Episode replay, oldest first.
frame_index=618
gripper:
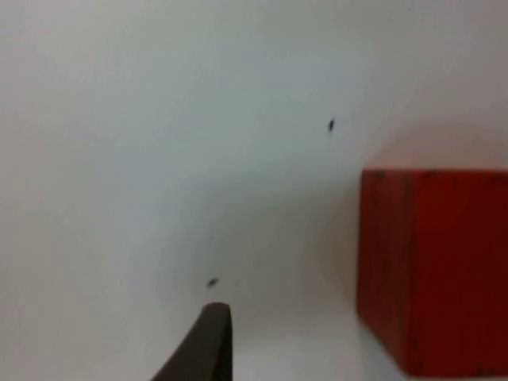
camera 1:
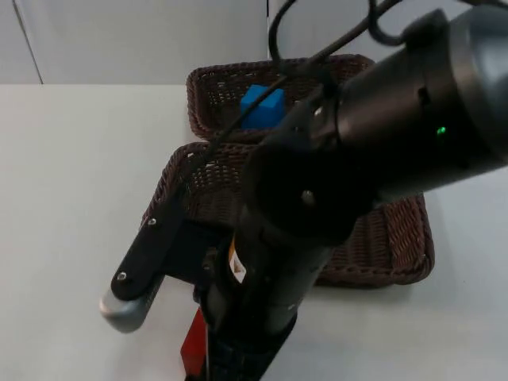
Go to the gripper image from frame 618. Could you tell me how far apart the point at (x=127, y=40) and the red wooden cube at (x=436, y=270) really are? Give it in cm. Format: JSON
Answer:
{"answer_cm": 11.2}
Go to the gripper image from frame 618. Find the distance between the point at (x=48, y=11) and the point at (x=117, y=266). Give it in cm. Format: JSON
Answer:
{"answer_cm": 8.2}
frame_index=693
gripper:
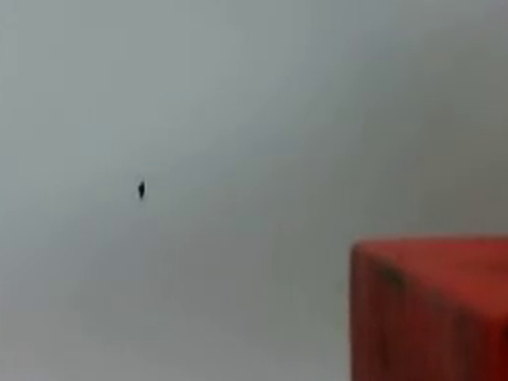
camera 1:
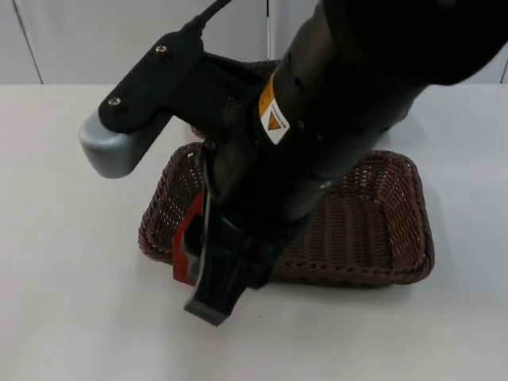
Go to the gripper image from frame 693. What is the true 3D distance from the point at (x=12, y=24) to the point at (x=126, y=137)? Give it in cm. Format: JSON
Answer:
{"answer_cm": 3.7}
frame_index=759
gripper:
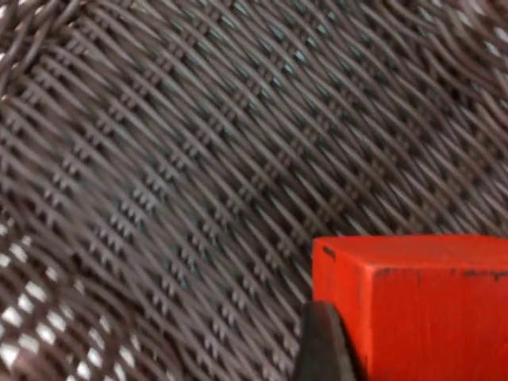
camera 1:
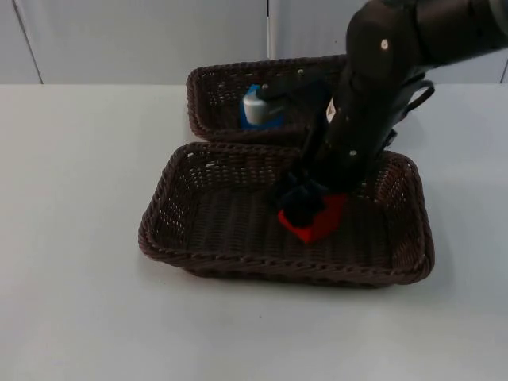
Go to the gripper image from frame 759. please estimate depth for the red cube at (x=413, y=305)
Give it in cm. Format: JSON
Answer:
{"answer_cm": 9.5}
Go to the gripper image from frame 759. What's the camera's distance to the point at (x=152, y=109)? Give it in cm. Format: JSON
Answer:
{"answer_cm": 15.8}
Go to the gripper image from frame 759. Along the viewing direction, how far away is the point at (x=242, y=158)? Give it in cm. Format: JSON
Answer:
{"answer_cm": 15.8}
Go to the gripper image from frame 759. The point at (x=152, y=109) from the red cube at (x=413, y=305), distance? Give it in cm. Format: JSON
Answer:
{"answer_cm": 10.3}
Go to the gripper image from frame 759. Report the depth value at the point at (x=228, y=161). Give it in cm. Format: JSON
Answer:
{"answer_cm": 15.8}
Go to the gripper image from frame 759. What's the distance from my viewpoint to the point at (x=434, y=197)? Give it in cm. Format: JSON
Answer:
{"answer_cm": 15.8}
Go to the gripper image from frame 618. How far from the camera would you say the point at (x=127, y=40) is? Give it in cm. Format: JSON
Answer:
{"answer_cm": 15.2}
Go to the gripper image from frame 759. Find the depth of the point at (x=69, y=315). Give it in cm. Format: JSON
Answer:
{"answer_cm": 14.2}
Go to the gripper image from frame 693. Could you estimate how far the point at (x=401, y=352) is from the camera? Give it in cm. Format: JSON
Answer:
{"answer_cm": 11.7}
